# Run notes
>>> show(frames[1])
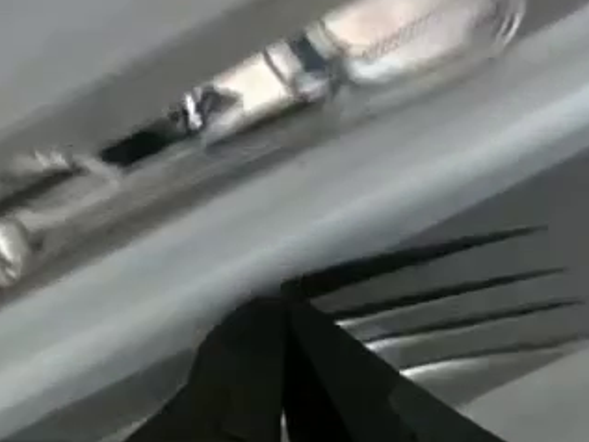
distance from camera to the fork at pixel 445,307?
12.3 centimetres.
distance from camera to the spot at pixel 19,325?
11.9 centimetres.
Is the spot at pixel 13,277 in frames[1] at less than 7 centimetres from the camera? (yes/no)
No.
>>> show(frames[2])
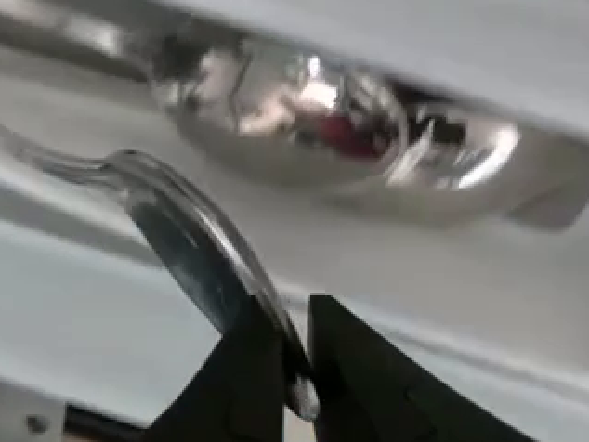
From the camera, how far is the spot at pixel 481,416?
6.8 centimetres.
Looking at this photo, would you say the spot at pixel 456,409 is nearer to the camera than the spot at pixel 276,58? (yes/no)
Yes.
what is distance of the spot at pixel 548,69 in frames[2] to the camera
12.0 centimetres.
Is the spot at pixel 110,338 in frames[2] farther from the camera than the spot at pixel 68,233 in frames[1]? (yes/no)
Yes.
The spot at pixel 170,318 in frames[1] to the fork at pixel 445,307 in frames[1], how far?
5.4 centimetres.
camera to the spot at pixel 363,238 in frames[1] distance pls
12.0 centimetres.
